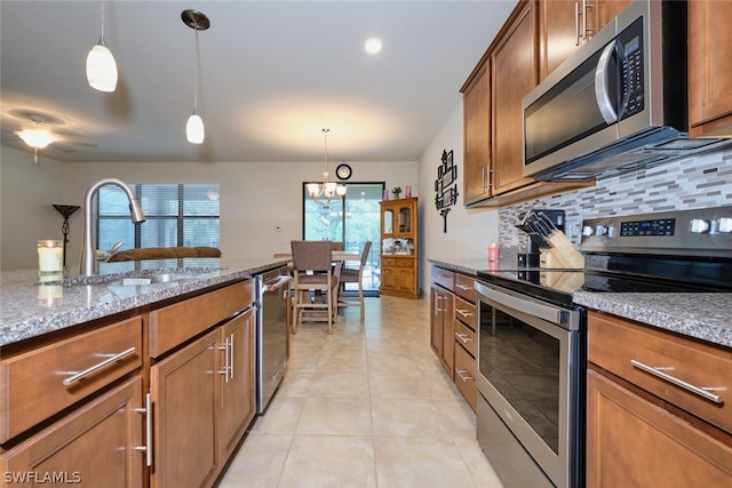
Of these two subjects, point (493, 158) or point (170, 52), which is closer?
point (493, 158)

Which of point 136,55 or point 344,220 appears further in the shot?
point 344,220

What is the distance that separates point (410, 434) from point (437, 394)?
0.50 metres

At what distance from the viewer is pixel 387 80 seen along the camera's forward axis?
3.28 meters

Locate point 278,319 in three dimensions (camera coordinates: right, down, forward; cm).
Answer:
(-57, 49, 212)

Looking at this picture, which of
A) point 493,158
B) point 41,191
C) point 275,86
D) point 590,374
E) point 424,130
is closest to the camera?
point 590,374

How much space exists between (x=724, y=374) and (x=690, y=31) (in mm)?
944

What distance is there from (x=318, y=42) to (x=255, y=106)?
159cm

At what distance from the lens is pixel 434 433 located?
1.72m

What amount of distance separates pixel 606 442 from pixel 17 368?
122cm

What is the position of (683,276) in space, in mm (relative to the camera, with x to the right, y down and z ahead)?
(1028, 104, 1053)

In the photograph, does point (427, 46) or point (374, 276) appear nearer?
point (427, 46)

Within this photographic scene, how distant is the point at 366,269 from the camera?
662cm

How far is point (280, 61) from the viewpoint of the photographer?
2924 mm

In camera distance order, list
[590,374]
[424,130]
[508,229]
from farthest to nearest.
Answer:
[424,130]
[508,229]
[590,374]

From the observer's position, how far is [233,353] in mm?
1429

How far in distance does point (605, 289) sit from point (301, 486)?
4.49 ft

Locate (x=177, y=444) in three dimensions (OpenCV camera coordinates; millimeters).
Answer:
(-568, 604, 980)

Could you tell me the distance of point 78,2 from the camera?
87.5 inches

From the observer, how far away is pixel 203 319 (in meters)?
1.15

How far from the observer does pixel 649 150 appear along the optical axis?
1.15 m

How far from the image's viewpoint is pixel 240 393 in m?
1.52

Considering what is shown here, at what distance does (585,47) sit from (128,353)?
1.76m
